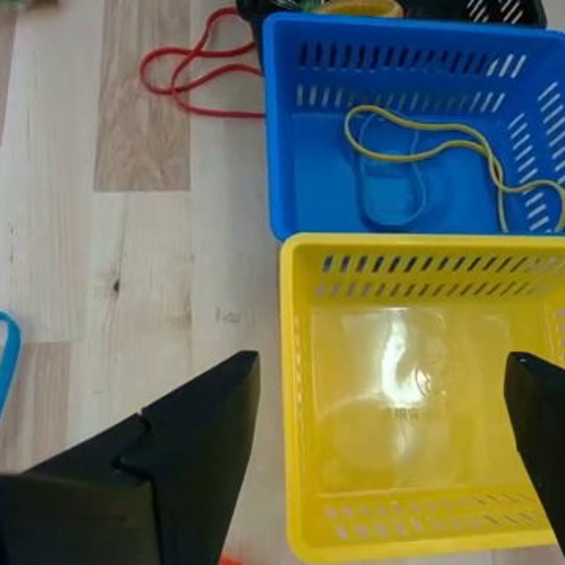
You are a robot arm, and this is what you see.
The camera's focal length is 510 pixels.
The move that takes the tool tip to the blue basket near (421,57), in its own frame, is 32 mm right, 73 mm up and 181 mm forward.
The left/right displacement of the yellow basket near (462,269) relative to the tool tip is 44 mm right.
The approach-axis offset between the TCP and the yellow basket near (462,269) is 112 mm.
